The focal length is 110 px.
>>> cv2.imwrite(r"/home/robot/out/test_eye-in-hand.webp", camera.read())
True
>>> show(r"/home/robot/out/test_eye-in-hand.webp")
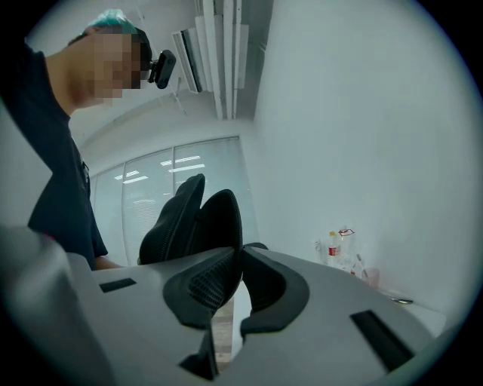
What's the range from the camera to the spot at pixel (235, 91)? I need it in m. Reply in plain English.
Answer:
The spot at pixel (235, 91) lies at roughly 1.28 m from the camera.
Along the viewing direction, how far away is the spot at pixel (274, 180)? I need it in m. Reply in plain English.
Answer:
Looking through the camera, the spot at pixel (274, 180) is about 1.31 m away.
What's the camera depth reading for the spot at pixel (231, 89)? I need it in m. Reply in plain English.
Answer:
Seen from the camera, the spot at pixel (231, 89) lies at a depth of 1.26 m.
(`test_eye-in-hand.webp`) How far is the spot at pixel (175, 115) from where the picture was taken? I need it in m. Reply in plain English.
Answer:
Along the camera's viewing axis, the spot at pixel (175, 115) is 1.84 m out.
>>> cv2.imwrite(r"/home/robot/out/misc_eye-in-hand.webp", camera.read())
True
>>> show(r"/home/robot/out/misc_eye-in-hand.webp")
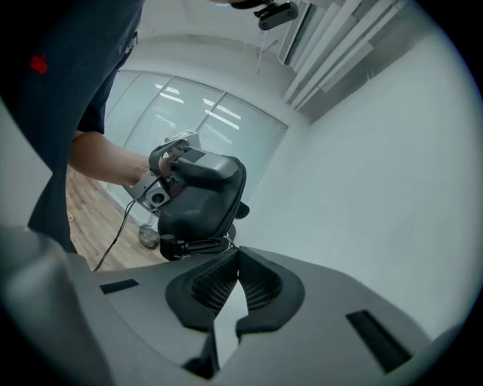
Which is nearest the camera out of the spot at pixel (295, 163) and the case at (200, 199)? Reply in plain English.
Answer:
For the spot at pixel (295, 163) versus the case at (200, 199), closer to the camera is the case at (200, 199).
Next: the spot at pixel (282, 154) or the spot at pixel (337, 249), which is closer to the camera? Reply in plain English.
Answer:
Of the spot at pixel (282, 154) and the spot at pixel (337, 249), the camera is closer to the spot at pixel (337, 249).
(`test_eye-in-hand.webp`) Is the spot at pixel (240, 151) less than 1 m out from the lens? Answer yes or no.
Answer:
No.
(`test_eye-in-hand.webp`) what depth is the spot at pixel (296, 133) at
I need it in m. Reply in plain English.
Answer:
The spot at pixel (296, 133) has a depth from the camera of 0.73 m.
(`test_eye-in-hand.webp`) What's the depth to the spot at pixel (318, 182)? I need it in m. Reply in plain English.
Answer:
The spot at pixel (318, 182) lies at roughly 0.61 m from the camera.
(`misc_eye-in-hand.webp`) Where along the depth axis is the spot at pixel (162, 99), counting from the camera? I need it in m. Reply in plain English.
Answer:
The camera is separated from the spot at pixel (162, 99) by 1.41 m.
